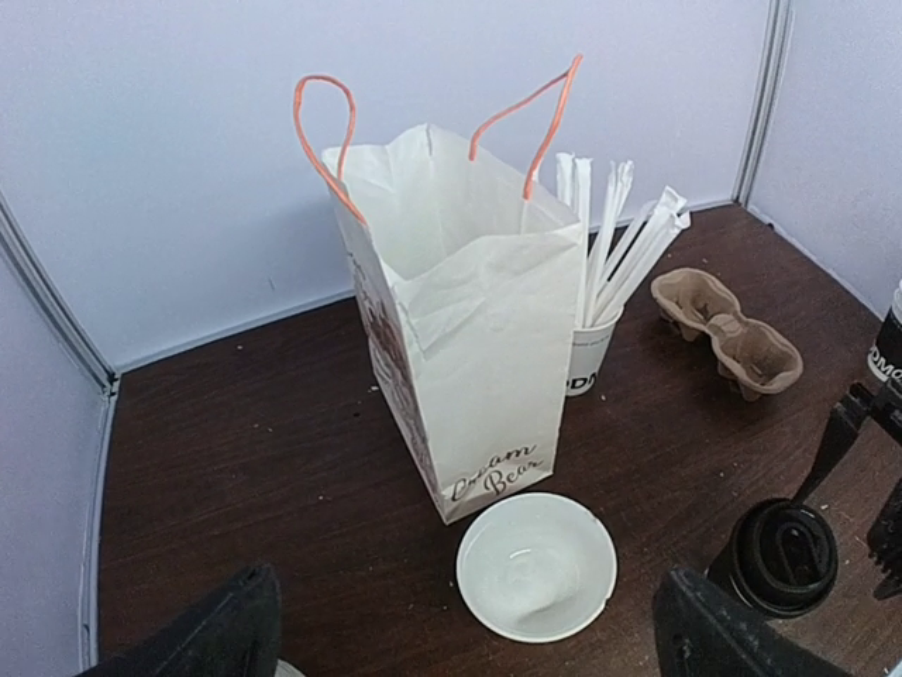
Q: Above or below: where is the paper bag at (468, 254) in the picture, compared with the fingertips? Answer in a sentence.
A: The paper bag at (468, 254) appears above the fingertips in the picture.
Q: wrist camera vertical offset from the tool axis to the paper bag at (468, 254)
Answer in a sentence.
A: The gripper-frame vertical offset from the gripper line to the paper bag at (468, 254) comes out to 35 mm up.
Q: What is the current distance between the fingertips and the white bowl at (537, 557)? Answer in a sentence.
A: The Euclidean distance from the gripper fingertips to the white bowl at (537, 557) is 301 mm.
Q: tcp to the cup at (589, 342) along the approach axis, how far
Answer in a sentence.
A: The cup at (589, 342) lies ahead of the gripper tips, along the gripper axis, by 332 mm.
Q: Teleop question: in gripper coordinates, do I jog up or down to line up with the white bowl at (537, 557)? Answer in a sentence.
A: In the tool frame, the vertical direction toward the white bowl at (537, 557) is down.
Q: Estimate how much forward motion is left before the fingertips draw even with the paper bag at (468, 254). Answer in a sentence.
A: Ignoring sideways offset, the paper bag at (468, 254) is ahead of the fingertips along the gripper's pointing direction by 169 mm.
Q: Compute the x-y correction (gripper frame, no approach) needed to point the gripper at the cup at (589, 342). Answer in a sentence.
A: Aligning the claw with the cup at (589, 342) in the end effector's frame takes 112 mm right and 81 mm down.
